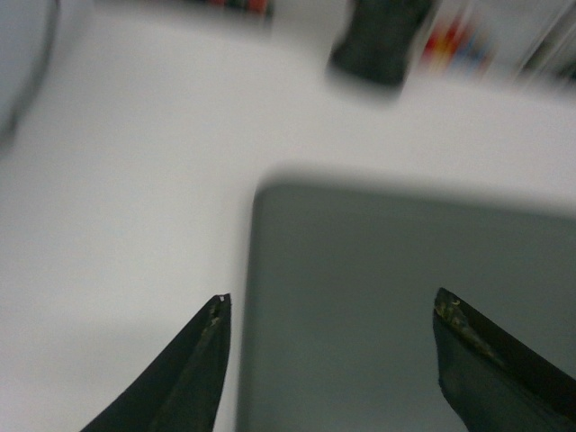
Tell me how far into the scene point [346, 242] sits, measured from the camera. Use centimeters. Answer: I'd say 27 cm.
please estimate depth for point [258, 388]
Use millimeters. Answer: The depth is 200 mm.
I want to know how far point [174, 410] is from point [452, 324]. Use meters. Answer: Estimated: 0.07 m.
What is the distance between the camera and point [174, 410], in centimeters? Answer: Roughly 7 cm from the viewpoint.
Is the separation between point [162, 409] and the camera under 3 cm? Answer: No
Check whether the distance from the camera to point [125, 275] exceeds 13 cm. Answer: Yes
